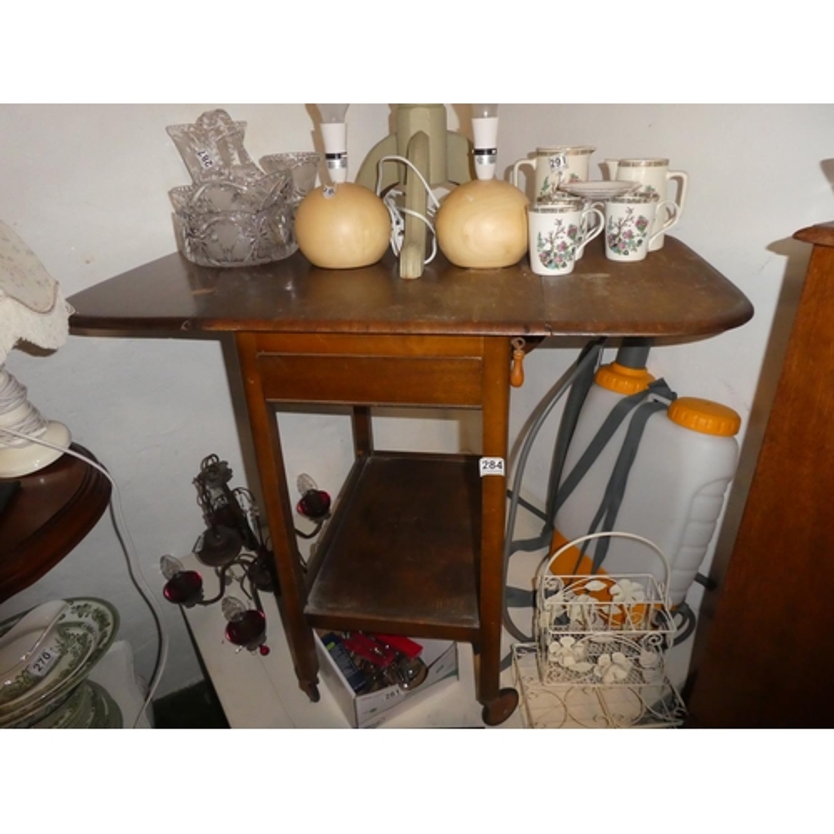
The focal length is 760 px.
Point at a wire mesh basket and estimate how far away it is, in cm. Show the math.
Location: (592, 701)
Edges: (516, 684), (684, 716)
Size in pixels = sqrt((684 - 516)^2 + (716 - 684)^2) = 171 px
Physical size: about 28.4 cm
Depth = focal length * physical size / size in pixels = 760 * 28.4 / 171 = 126.2 cm
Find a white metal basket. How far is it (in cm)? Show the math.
Location: (602, 624)
Edges: (534, 626), (673, 621)
Size in pixels = sqrt((673 - 534)^2 + (626 - 621)^2) = 139 px
Physical size: about 22.8 cm
Depth = focal length * physical size / size in pixels = 760 * 22.8 / 139 = 124.7 cm
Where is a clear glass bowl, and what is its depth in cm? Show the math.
Location: (236, 222)
Edges: (174, 226), (291, 219)
Size in pixels = sqrt((291 - 174)^2 + (226 - 219)^2) = 117 px
Physical size: about 17.3 cm
Depth = focal length * physical size / size in pixels = 760 * 17.3 / 117 = 112.4 cm
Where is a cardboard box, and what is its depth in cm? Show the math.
Location: (391, 694)
Edges: (334, 698), (456, 668)
Size in pixels = sqrt((456 - 334)^2 + (698 - 668)^2) = 126 px
Physical size: about 20.4 cm
Depth = focal length * physical size / size in pixels = 760 * 20.4 / 126 = 123.0 cm
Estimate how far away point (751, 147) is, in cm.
107.1
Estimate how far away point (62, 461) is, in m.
1.131
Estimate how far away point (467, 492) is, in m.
1.413
